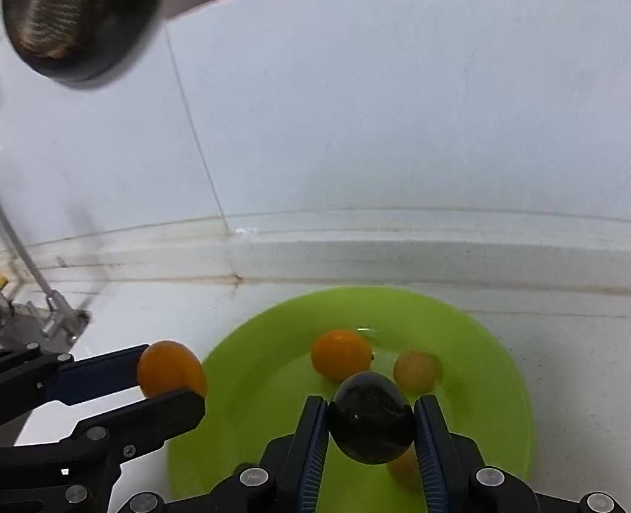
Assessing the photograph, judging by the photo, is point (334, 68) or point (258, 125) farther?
point (258, 125)

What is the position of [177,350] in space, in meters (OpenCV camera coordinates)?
(-0.061, 0.039, 0.153)

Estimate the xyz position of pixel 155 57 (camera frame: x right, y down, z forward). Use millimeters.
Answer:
(-135, -164, 257)

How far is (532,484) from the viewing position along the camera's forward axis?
150mm

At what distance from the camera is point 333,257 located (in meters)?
0.31

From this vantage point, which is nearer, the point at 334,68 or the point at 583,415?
the point at 583,415

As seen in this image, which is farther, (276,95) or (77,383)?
(276,95)

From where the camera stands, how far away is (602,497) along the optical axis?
0.05m

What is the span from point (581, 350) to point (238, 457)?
0.24 metres

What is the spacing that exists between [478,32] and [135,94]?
0.27 metres

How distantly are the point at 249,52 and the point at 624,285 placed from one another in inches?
13.54

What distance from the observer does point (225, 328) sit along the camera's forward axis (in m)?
0.31

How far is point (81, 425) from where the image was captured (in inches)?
3.98

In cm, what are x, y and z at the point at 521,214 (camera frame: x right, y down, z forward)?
(15.3, -3.6, 25.1)

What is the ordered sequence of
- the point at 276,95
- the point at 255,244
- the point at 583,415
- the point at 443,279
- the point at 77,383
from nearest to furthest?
1. the point at 77,383
2. the point at 583,415
3. the point at 276,95
4. the point at 443,279
5. the point at 255,244

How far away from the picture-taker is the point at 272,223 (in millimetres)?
328

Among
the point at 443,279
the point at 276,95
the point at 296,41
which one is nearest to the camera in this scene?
the point at 296,41

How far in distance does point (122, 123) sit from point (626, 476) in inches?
18.49

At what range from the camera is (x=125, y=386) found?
0.509 feet

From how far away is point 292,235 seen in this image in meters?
0.32

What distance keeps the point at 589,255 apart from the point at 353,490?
0.24 m

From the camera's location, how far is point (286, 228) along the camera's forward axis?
326mm

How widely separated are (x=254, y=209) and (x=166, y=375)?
20.1cm
